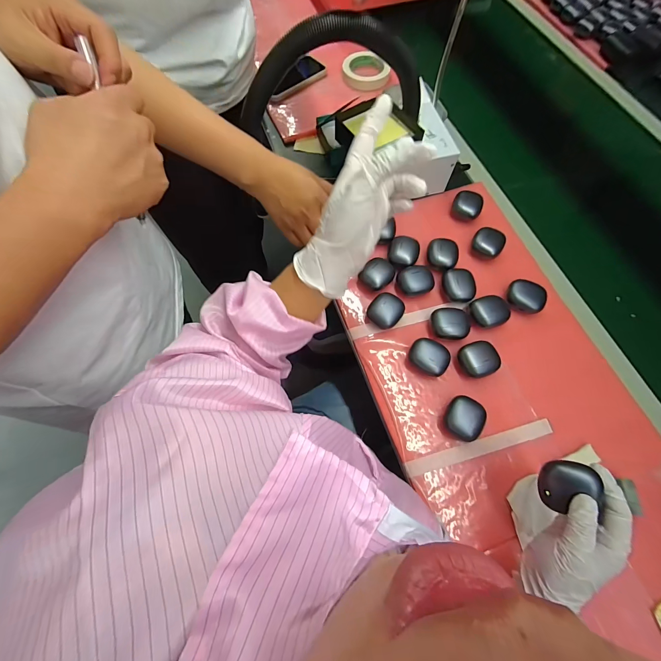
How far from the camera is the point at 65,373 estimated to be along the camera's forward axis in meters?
0.305

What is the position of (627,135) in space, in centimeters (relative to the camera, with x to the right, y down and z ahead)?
(66.3, -43.6, 67.1)

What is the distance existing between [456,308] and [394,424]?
202 millimetres

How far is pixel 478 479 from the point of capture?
0.394m

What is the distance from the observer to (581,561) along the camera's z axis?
266 mm

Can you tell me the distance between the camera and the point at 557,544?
28.2 centimetres

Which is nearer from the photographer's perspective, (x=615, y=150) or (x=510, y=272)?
(x=510, y=272)

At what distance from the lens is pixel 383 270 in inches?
18.92

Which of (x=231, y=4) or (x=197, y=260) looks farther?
(x=197, y=260)

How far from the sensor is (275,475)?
172mm

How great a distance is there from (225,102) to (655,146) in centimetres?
87.8

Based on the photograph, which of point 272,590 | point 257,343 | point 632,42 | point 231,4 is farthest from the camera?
point 632,42

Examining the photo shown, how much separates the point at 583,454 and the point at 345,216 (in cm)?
44.2

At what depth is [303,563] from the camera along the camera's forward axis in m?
0.130

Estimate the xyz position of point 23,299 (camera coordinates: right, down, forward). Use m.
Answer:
(-0.218, -0.022, 0.214)

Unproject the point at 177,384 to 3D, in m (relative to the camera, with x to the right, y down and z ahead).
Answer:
(-0.112, 0.039, 0.219)

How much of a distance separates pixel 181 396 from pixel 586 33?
122.8 cm

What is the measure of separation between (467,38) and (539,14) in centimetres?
18.9

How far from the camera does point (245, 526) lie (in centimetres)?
14.4

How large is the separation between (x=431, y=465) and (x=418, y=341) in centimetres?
17.2

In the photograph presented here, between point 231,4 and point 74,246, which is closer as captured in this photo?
point 74,246

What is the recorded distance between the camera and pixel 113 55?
9.99 inches

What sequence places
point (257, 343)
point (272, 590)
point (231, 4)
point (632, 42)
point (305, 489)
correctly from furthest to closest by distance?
1. point (632, 42)
2. point (231, 4)
3. point (257, 343)
4. point (305, 489)
5. point (272, 590)
